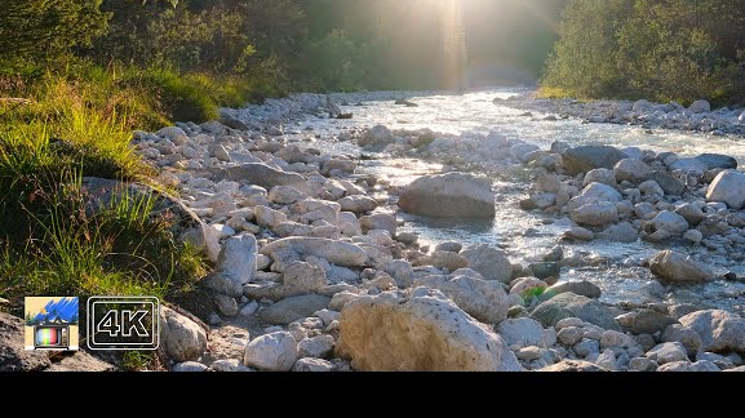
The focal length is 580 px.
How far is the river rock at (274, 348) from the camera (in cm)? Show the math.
Opposite edges: (243, 351), (299, 351)
Actual size ≈ 27.1 cm
Apparent size = 299 - 243 = 56 px
Distance = focal length · actual size / apparent size = 580 · 27.1 / 56 = 280.7 cm
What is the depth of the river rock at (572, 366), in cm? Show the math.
Opposite edges: (538, 370), (605, 369)
Actual size ≈ 32.5 cm
Apparent size = √((605 - 538)² + (370 - 369)²) = 67 px
Distance = focal length · actual size / apparent size = 580 · 32.5 / 67 = 281.3 cm
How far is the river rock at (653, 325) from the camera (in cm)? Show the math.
Opposite edges: (633, 312), (671, 325)
Actual size ≈ 26.0 cm
Apparent size = √((671 - 633)² + (325 - 312)²) = 40 px
Distance = focal length · actual size / apparent size = 580 · 26.0 / 40 = 377.0 cm
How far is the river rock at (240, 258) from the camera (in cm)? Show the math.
Opposite edges: (240, 233), (240, 284)
Actual size ≈ 35.7 cm
Apparent size = 284 - 233 = 51 px
Distance = focal length · actual size / apparent size = 580 · 35.7 / 51 = 406.0 cm
